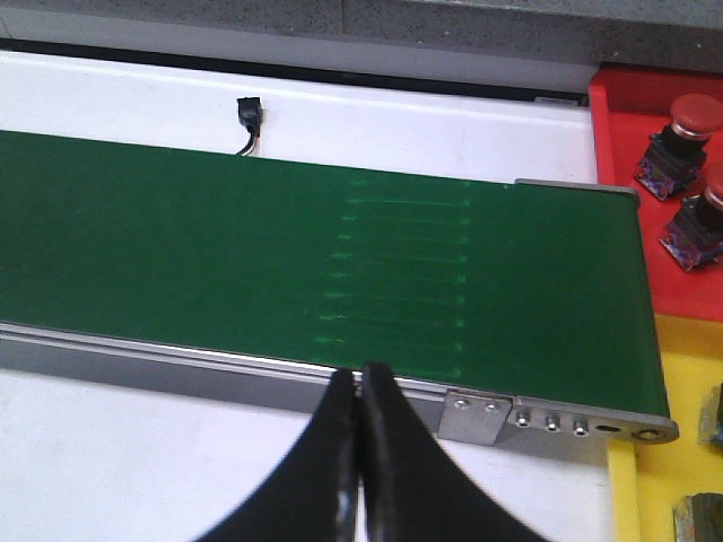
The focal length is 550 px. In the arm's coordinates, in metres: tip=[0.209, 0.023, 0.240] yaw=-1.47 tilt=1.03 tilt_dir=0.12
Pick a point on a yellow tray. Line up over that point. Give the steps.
Yellow tray: pixel (651, 477)
Spot straight below the gripper: below the image
Error right in the image ~ 0.151 m
Error up in the image ~ 0.053 m
Image right, in the arm's axes = (cos(yaw), sin(yaw)) = (cos(-1.47), sin(-1.47)) = (0.101, -0.995)
Image up, in the arm's axes = (-sin(yaw), cos(yaw)) = (0.995, 0.101)
Move = error right * image right + error up * image up = 0.151 * (0.101, -0.995) + 0.053 * (0.995, 0.101) = (0.068, -0.145) m
Goal = tip + move = (0.209, 0.023) + (0.068, -0.145) = (0.277, -0.122) m
Length of the move = sqrt(0.068**2 + (-0.145)**2) = 0.160 m
Lined up already (within 0.02 m)? 0.160 >= 0.02, so no
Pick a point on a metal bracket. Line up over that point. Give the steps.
Metal bracket: pixel (472, 418)
Spot straight below the gripper: below the image
Error right in the image ~ 0.048 m
Error up in the image ~ 0.071 m
Image right, in the arm's axes = (cos(yaw), sin(yaw)) = (cos(-1.47), sin(-1.47)) = (0.101, -0.995)
Image up, in the arm's axes = (-sin(yaw), cos(yaw)) = (0.995, 0.101)
Move = error right * image right + error up * image up = 0.048 * (0.101, -0.995) + 0.071 * (0.995, 0.101) = (0.075, -0.041) m
Goal = tip + move = (0.209, 0.023) + (0.075, -0.041) = (0.284, -0.018) m
Length of the move = sqrt(0.075**2 + (-0.041)**2) = 0.085 m
Lined up already (within 0.02 m)? 0.085 >= 0.02, so no
